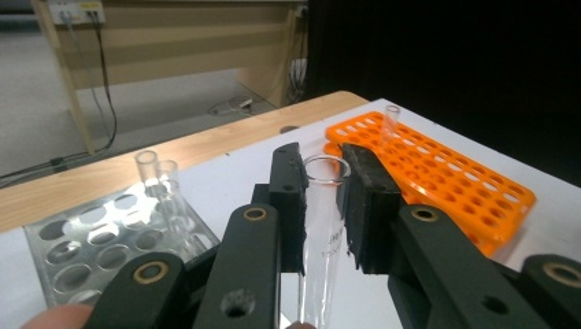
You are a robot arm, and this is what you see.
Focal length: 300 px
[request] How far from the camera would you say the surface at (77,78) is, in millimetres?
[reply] That's 1258 millimetres.
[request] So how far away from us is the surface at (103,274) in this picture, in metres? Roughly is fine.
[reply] I'd say 0.18 metres.
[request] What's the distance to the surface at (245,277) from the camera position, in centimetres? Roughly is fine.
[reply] It's about 5 centimetres away.
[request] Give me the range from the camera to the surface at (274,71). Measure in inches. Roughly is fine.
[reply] Approximately 77 inches.
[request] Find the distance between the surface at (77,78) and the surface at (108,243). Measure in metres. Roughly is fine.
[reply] Somewhere around 1.38 metres.
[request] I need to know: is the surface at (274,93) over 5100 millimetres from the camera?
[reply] no
